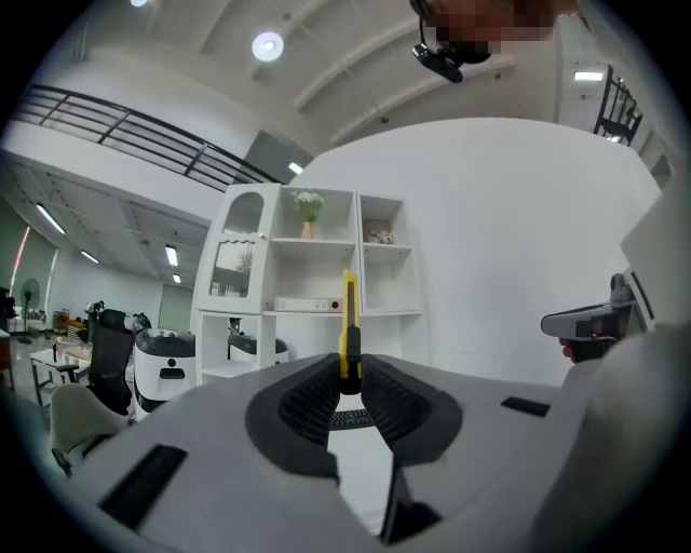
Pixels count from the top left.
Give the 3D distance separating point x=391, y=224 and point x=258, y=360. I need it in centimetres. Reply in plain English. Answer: The vector from point x=391, y=224 to point x=258, y=360 has a length of 103.3 cm.
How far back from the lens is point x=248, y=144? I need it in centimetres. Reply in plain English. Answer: Point x=248, y=144 sits 236.0 cm from the camera.
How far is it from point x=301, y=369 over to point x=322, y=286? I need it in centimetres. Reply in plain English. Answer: The actual distance between point x=301, y=369 and point x=322, y=286 is close to 81.9 cm.
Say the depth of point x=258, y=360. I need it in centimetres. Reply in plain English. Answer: Point x=258, y=360 is at a depth of 53.3 cm.
